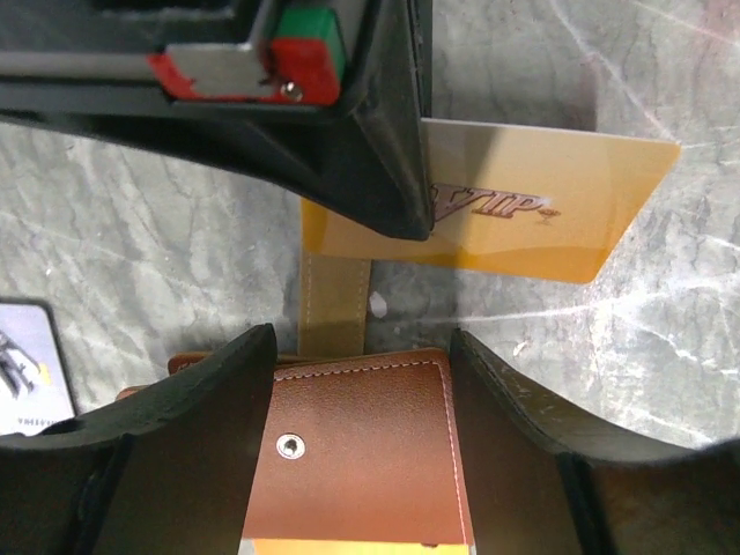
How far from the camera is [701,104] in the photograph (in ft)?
0.409

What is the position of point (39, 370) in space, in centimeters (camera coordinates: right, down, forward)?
(-11.6, 3.3, 17.7)

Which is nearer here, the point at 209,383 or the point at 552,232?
the point at 209,383

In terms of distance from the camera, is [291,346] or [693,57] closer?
[693,57]

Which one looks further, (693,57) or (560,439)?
(693,57)

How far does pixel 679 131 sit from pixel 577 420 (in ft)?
0.298

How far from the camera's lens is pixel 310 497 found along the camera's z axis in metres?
0.172

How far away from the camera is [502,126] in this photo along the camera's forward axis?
10.8 cm

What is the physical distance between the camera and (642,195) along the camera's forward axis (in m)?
0.116

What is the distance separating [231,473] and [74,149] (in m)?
0.107

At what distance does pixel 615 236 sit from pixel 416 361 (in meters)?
0.064

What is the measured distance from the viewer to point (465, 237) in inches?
5.39

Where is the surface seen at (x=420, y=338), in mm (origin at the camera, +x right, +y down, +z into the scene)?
(16, 19, 159)

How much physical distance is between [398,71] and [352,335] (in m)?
0.099

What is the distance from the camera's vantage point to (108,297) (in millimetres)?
166

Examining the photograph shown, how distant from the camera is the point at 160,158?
0.146 meters

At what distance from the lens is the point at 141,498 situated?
0.068 meters

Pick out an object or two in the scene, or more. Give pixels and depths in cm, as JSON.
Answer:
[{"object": "tan-brown card holder", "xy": [362, 452], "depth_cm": 16.1}, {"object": "orange-gold VIP credit card", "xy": [541, 208], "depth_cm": 12.4}]
